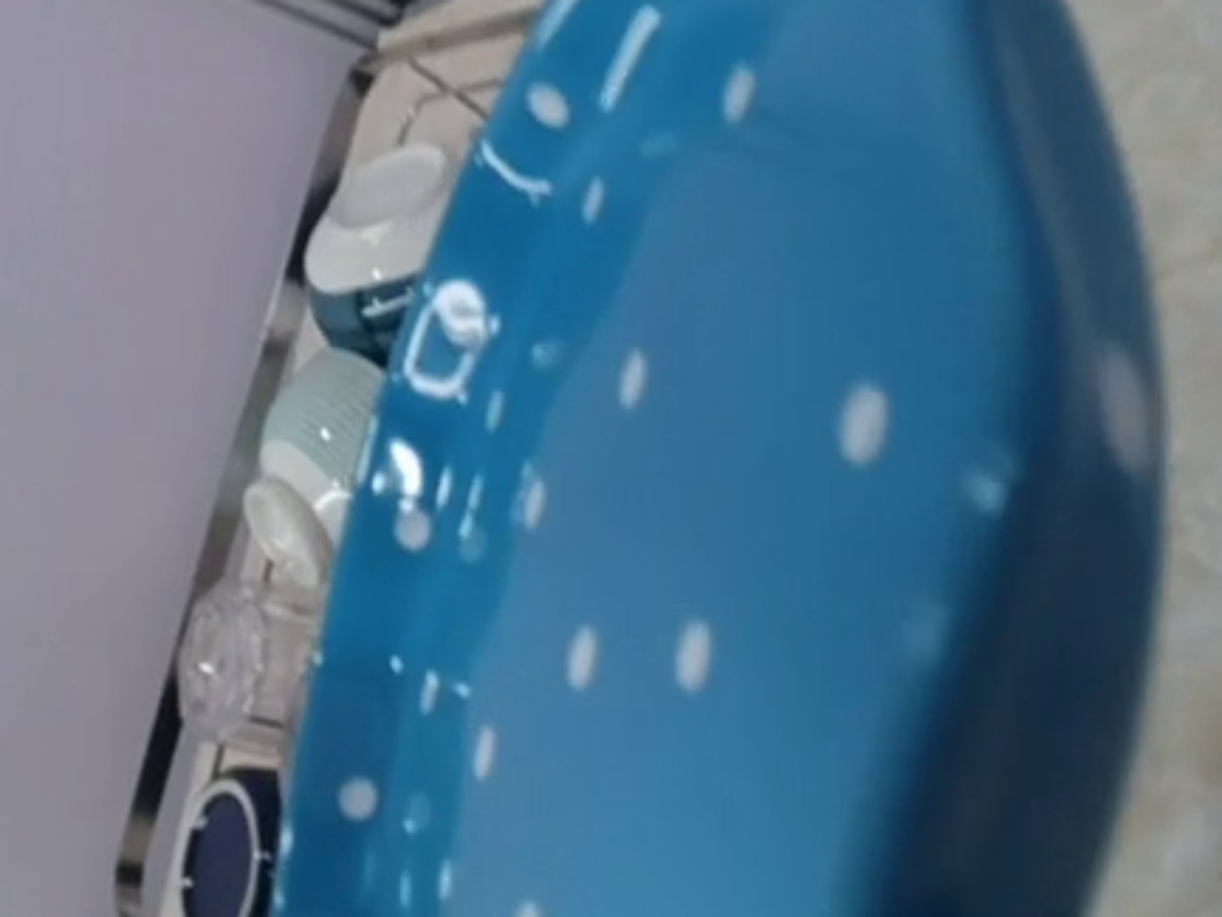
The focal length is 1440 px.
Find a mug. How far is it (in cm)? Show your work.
Pixel: (373, 235)
Opposite edges: (333, 343), (407, 145)
Size in pixels = √((407 − 333)² + (343 − 145)²) = 211 px
Real size ≈ 8.9 cm
Depth = focal length × real size ÷ size in pixels = 1440 × 8.9 ÷ 211 = 60.7 cm
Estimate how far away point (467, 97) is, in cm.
80.1
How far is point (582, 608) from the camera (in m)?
0.196
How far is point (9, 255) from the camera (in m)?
0.849
